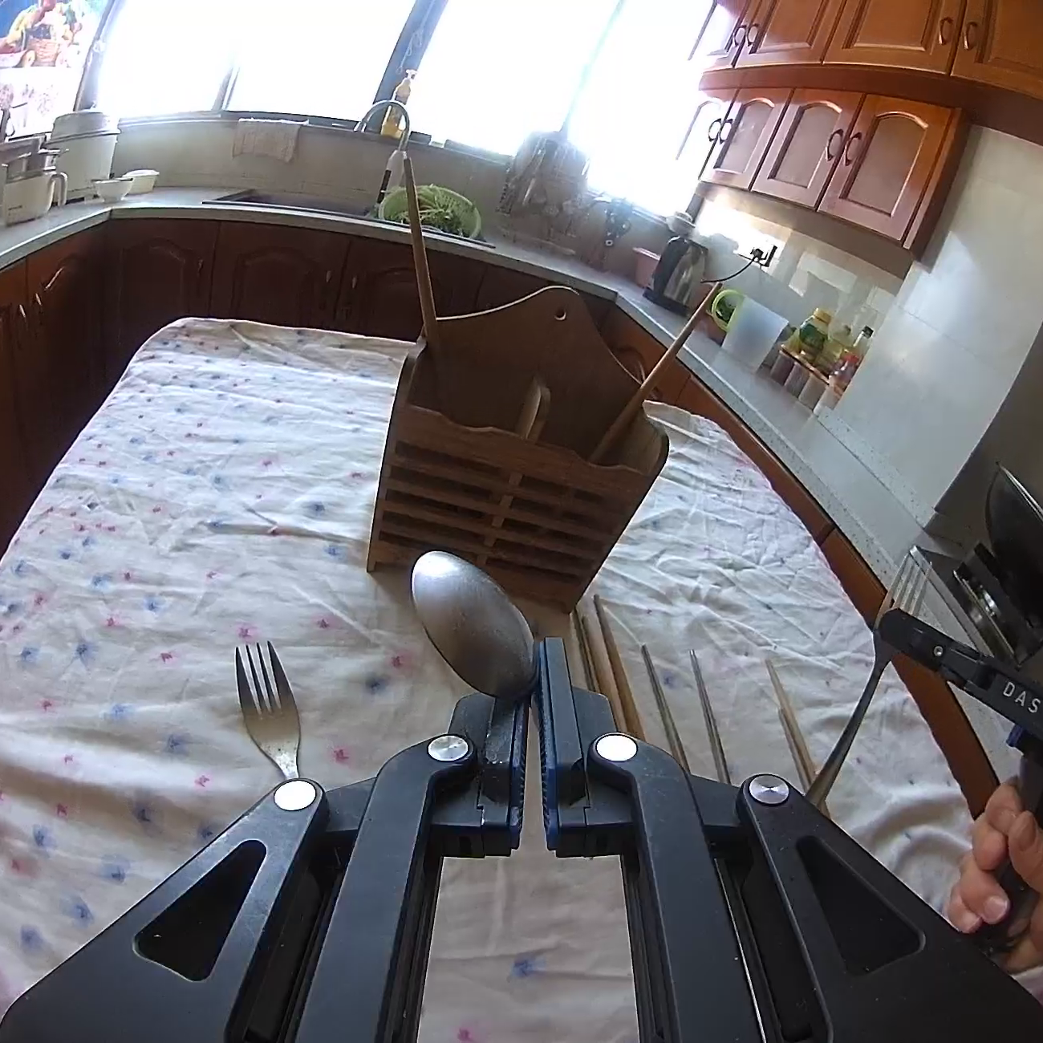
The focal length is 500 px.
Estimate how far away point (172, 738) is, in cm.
17.3
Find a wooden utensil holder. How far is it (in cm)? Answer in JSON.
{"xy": [539, 516], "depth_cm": 28.1}
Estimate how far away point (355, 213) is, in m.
1.20
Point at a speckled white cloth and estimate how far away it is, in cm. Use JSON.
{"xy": [204, 516], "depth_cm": 27.7}
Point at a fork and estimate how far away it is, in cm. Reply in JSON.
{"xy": [271, 719], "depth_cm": 20.4}
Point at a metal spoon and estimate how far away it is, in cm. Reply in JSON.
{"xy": [476, 628], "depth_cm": 9.3}
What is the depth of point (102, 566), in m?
0.22
